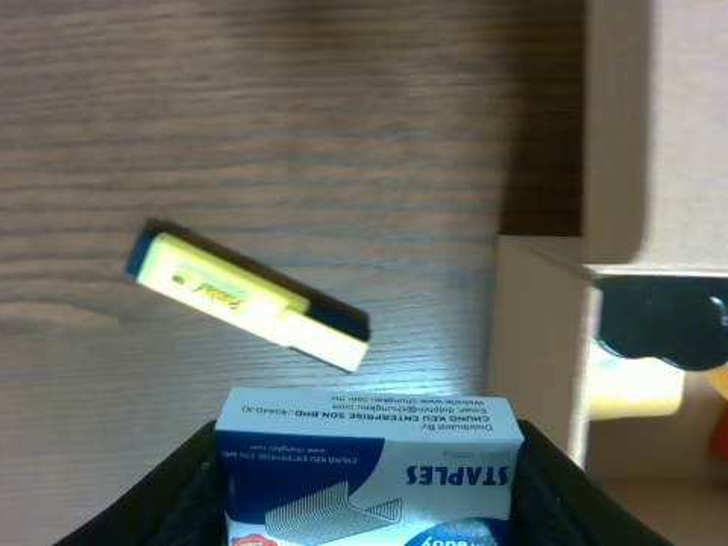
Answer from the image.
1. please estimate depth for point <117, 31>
It's 21.5 cm away.
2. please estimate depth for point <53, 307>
It's 24.1 cm away.
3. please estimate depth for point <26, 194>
It's 23.0 cm away.
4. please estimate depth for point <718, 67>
It's 13.6 cm away.
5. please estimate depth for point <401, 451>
It's 8.0 cm away.
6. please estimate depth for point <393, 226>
It's 23.4 cm away.
